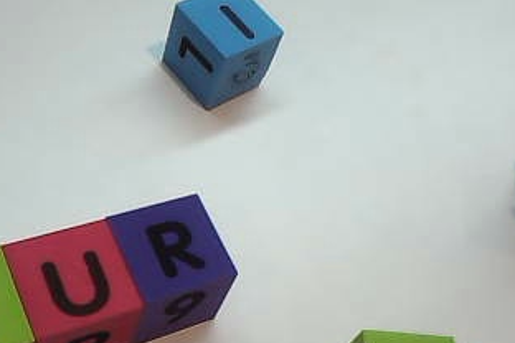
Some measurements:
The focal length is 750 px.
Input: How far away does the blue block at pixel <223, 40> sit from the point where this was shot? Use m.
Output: Close to 0.461m.
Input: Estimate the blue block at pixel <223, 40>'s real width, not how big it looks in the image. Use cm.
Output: Approximately 7.7cm.
